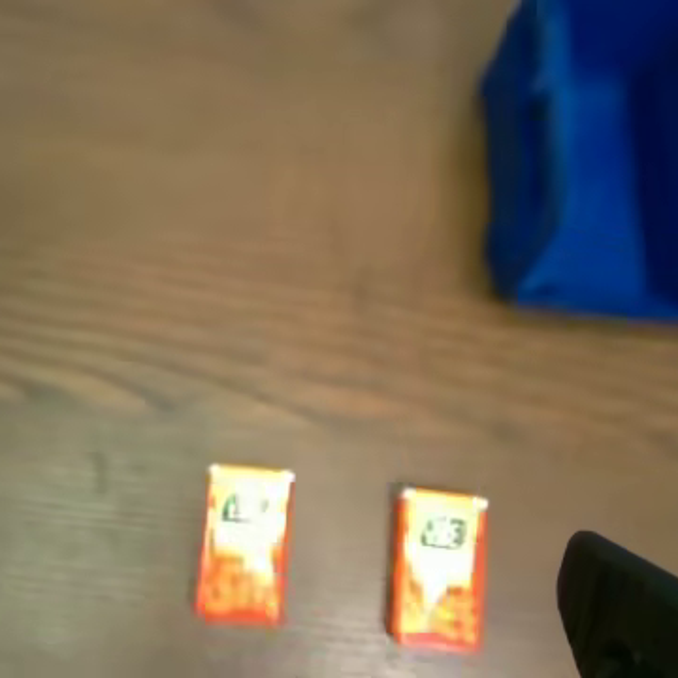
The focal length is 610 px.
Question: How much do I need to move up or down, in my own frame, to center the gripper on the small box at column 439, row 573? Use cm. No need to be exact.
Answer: Down: 13 cm

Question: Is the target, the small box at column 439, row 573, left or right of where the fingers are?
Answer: Right

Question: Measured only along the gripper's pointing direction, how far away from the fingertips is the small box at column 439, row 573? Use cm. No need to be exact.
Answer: 12 cm

